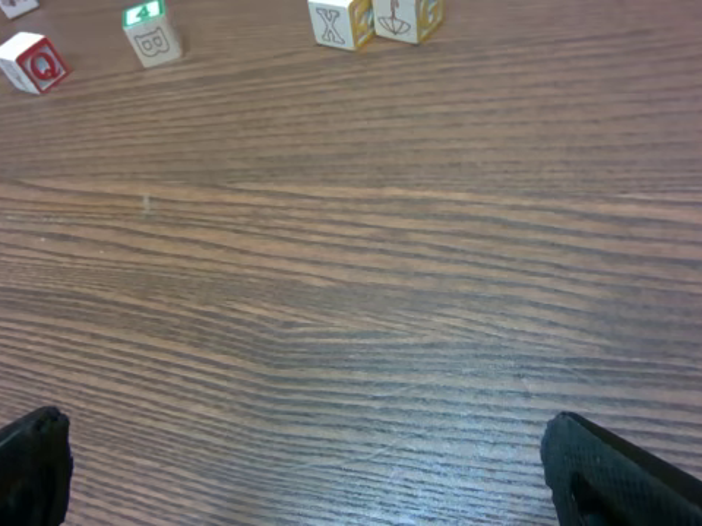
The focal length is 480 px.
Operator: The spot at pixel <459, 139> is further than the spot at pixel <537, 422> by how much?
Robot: Around 3.1 inches
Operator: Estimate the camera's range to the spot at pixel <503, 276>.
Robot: Around 7.1 inches
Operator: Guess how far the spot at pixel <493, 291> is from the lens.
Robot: Around 7.0 inches
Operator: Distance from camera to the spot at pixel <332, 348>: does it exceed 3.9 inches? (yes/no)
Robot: Yes
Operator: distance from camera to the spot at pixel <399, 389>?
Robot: Around 6.4 inches
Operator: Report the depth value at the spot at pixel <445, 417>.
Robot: Around 6.1 inches
